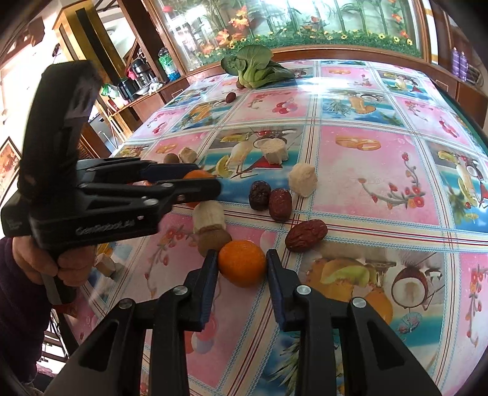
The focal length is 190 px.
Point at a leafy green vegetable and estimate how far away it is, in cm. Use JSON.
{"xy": [255, 68], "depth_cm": 31.9}
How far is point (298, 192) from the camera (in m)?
0.146
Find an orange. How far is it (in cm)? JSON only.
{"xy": [241, 260], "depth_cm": 10.5}
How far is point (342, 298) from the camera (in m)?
0.096
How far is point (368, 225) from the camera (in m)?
0.118
